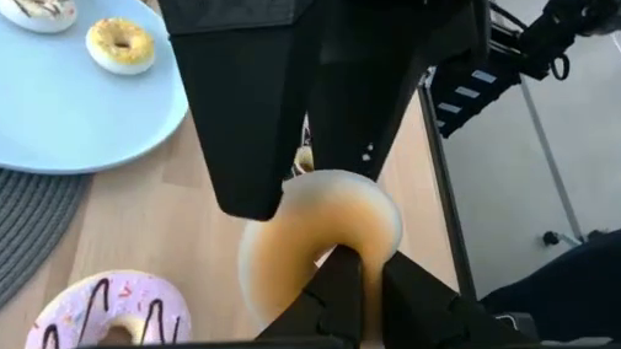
Could you figure out which of the point at (48, 116) and the point at (272, 116) is farther away?
Answer: The point at (48, 116)
Could you figure out which of the point at (241, 189) and the point at (145, 94) is farther away?
Answer: The point at (145, 94)
Could you figure out which of the point at (107, 251) and the point at (130, 128) is farther away?
Answer: The point at (130, 128)
Could you figure out which of the point at (322, 137) and the pale blue plate at (26, 102) is farther away?
Answer: The pale blue plate at (26, 102)
